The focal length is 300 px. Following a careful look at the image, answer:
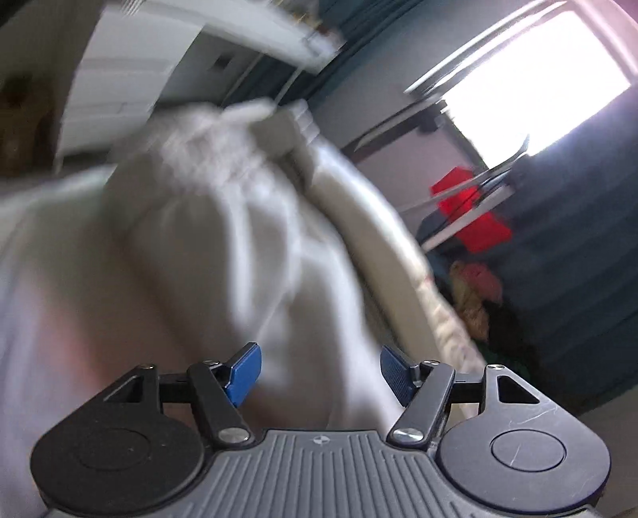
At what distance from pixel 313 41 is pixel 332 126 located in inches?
22.05

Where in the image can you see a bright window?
(533, 79)

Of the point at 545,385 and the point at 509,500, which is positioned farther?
the point at 545,385

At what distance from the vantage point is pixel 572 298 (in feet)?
3.642

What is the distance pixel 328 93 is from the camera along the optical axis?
1464 mm

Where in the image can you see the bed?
(402,255)

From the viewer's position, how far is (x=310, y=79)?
1.391 m

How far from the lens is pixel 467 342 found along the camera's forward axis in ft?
1.780

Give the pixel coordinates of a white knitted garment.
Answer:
(207, 239)

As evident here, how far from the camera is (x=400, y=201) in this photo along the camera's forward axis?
1.477m

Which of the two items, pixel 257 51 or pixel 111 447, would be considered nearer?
pixel 111 447

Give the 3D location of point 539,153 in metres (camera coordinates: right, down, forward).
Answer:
(1.007, -0.578, 1.015)

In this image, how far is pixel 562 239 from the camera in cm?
107.3

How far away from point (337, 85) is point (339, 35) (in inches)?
12.68

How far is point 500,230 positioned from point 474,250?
5.28 inches

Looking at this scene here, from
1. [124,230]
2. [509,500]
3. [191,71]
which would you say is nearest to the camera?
[509,500]

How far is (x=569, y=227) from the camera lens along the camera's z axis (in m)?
1.038

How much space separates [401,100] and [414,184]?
49.3cm

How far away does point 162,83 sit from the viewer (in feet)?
2.494

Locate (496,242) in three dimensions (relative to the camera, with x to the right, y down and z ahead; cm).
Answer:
(67.7, -13.9, 100.6)
